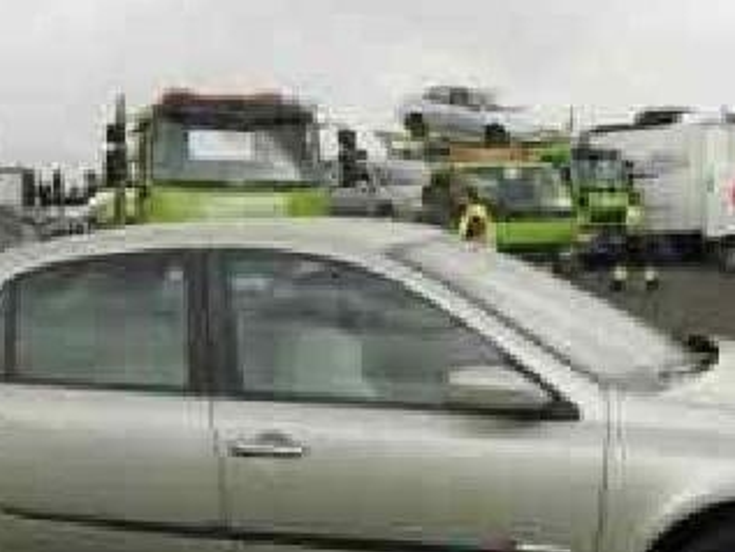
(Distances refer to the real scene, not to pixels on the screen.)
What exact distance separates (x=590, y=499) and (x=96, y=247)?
1851 mm

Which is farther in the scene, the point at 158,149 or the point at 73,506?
the point at 158,149

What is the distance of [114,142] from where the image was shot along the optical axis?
19310mm

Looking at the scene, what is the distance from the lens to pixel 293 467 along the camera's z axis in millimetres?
5383

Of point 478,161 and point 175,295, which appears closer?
point 175,295

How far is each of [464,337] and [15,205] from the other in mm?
22743

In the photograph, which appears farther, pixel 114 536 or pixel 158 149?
pixel 158 149

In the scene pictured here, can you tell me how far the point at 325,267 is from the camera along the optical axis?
5646 mm

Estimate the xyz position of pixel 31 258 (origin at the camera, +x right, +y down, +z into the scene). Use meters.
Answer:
(-1.08, -0.06, 6.07)

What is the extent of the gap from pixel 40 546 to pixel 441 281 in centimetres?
148

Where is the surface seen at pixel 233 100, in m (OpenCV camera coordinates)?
(-1.37, -1.78, 19.23)

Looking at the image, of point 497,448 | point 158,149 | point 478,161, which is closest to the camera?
point 497,448

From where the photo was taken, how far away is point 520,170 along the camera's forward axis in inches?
1105

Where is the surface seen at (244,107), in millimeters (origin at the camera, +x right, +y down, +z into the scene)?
(-1253, -1713, 19225)

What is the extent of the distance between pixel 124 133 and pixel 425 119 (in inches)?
845

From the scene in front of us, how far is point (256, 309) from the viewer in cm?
565

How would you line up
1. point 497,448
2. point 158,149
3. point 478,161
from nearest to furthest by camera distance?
point 497,448 < point 158,149 < point 478,161

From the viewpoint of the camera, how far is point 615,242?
3058cm

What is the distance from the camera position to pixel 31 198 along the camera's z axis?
97.9ft

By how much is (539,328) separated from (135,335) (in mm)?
1250

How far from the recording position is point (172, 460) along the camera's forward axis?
5.53 metres

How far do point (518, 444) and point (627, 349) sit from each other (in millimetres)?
727

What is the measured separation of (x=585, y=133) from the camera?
122 feet
